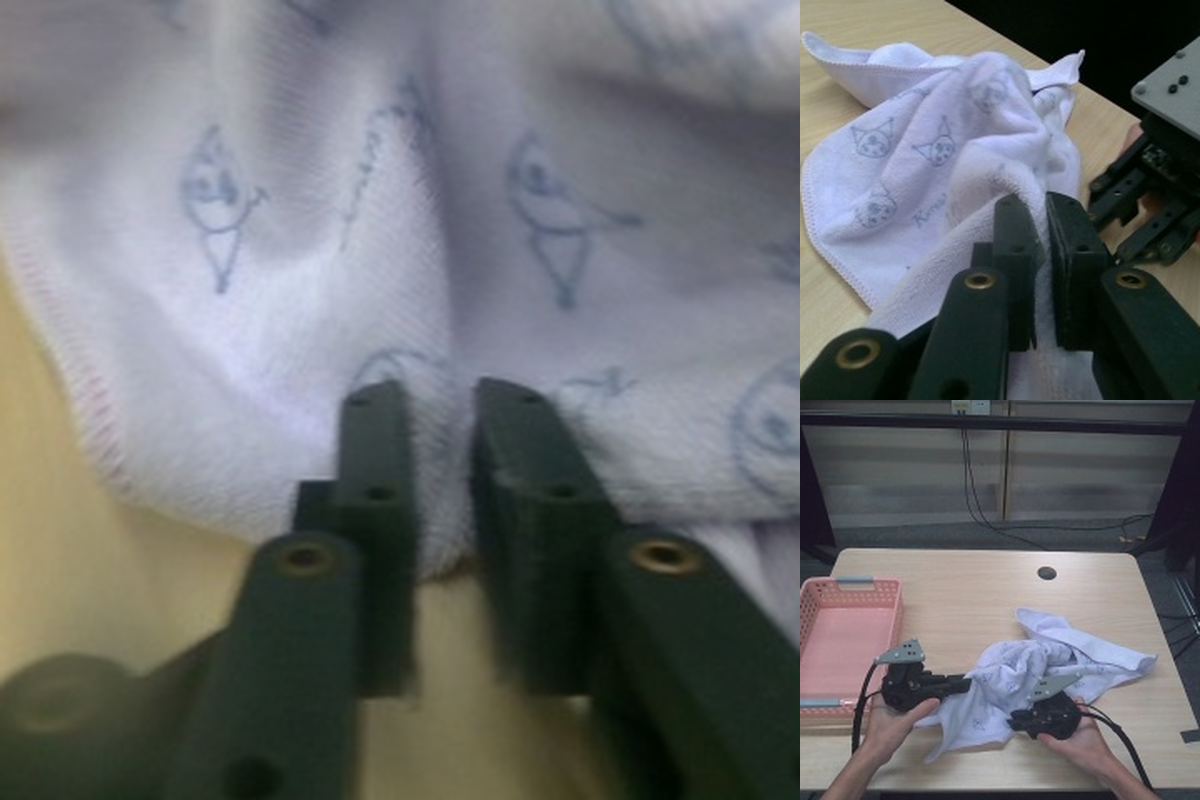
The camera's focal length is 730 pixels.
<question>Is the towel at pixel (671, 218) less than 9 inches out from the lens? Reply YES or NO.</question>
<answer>YES</answer>
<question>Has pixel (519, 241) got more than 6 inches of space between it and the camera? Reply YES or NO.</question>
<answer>NO</answer>
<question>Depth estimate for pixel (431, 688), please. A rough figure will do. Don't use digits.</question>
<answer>four inches</answer>
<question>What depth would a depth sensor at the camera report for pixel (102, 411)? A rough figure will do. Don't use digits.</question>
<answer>five inches</answer>
